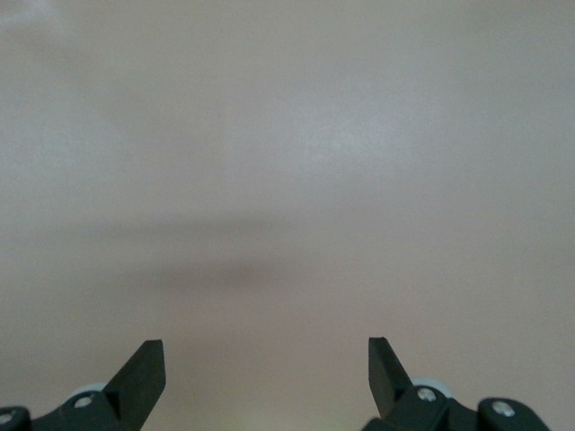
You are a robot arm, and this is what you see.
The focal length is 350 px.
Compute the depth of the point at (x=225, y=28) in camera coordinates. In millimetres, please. 595 millimetres.
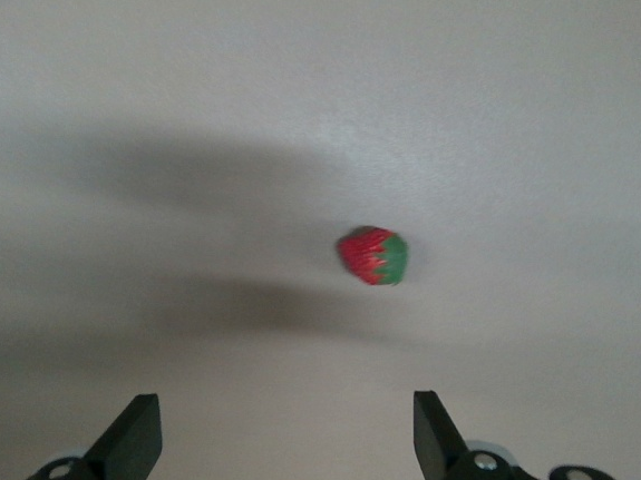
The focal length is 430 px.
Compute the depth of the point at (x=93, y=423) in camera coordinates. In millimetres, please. 261 millimetres.
